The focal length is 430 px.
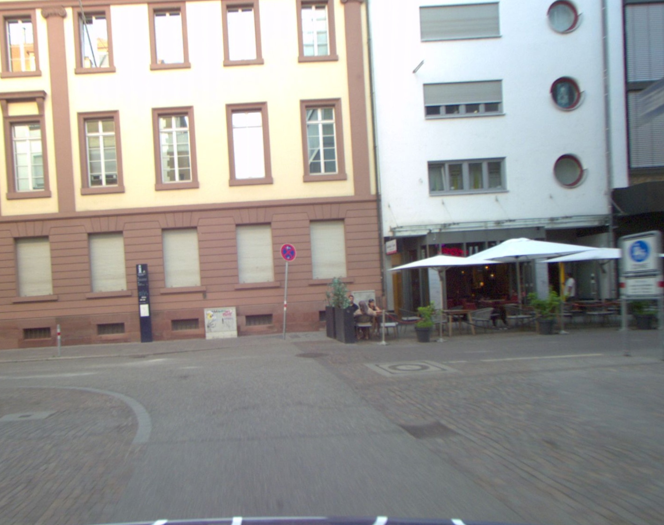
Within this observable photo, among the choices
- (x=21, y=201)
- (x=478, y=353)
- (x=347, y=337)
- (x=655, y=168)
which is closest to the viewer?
(x=478, y=353)

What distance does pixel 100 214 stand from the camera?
46.3ft

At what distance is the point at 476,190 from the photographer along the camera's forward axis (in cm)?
1795

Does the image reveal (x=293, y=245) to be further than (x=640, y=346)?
Yes

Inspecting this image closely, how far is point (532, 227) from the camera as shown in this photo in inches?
709

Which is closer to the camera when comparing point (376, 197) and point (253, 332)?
point (253, 332)

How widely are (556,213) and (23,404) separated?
18.3 metres

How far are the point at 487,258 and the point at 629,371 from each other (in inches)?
268

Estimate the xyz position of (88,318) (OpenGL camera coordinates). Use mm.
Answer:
(-8814, -1971, -13781)

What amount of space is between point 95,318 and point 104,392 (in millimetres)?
8039

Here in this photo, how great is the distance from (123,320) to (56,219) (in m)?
4.37

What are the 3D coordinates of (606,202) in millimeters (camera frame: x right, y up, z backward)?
(9609, 2049, -18721)

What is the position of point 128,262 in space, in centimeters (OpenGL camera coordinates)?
(-742, 4, -1430)

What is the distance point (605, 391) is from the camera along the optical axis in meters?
7.05

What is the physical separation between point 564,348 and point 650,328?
12.7 feet

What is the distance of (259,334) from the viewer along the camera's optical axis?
15488mm

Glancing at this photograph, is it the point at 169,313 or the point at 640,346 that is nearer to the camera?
the point at 640,346

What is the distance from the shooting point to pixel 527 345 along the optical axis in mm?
12398

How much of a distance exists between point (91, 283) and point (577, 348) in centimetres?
1463

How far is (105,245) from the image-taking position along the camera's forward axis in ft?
47.0

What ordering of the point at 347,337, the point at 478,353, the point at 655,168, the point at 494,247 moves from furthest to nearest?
the point at 655,168, the point at 494,247, the point at 347,337, the point at 478,353

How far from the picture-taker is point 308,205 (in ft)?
52.2

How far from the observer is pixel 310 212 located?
52.5 ft
